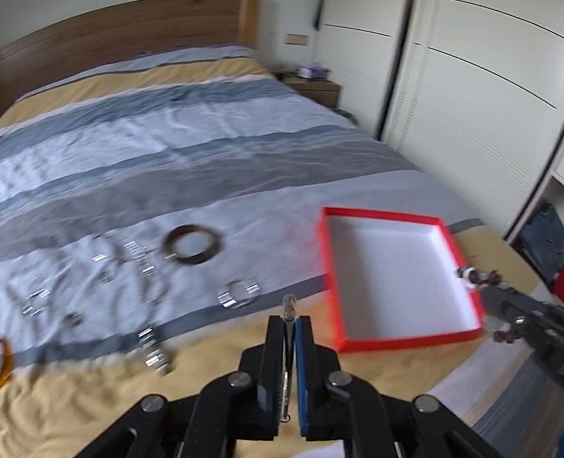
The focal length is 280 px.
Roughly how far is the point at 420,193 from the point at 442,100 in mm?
890

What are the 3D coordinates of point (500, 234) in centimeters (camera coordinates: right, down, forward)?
(93.8, 0.3, 94.8)

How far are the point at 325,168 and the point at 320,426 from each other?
0.54 meters

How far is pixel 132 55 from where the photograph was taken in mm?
1263

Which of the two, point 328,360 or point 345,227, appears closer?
point 328,360

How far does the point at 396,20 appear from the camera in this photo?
1104 mm

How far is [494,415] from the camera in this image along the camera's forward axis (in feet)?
0.66

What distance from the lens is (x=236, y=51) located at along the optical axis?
1331 millimetres

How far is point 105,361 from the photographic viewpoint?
0.775 ft

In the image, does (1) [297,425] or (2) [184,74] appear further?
(2) [184,74]

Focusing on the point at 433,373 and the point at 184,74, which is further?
the point at 184,74

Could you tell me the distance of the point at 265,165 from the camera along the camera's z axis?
54.3 centimetres

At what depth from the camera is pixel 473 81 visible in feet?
2.88

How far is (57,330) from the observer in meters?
0.24

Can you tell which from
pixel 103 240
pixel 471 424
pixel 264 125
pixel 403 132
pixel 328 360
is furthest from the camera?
pixel 403 132

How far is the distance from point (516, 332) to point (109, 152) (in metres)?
0.78

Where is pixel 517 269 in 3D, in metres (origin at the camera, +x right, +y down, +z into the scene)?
(0.454, 0.069, 0.399)

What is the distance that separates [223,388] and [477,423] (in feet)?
1.04

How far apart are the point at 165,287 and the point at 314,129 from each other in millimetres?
581

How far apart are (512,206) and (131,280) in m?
1.27

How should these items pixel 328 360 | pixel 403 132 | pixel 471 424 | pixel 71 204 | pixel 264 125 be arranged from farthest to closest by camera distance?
1. pixel 403 132
2. pixel 264 125
3. pixel 71 204
4. pixel 471 424
5. pixel 328 360

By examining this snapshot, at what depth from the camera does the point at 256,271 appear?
0.35 metres

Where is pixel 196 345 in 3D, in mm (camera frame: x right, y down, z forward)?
(-91, 121, 268)
